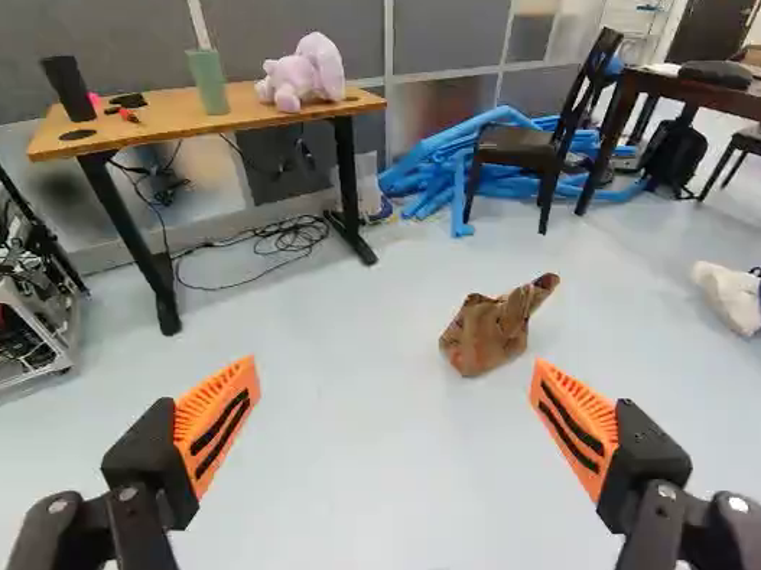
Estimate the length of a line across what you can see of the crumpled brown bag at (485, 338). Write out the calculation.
True span ≈ 36.0 cm
Endpoints: (462, 374), (522, 284)
Span in the image = √((522 − 462)² + (374 − 284)²) = 108 px
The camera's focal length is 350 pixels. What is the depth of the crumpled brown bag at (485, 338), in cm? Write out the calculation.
Depth = focal length × true span / span in the image = 350 × 36.0 / 108 = 116.7 cm
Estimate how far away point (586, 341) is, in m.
1.33
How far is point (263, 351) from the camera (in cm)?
127.4
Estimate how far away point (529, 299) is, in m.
1.12
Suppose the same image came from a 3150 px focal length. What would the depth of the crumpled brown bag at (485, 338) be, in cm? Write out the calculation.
Depth = focal length × true span / span in the image = 3150 × 36.0 / 108 = 1050.0 cm
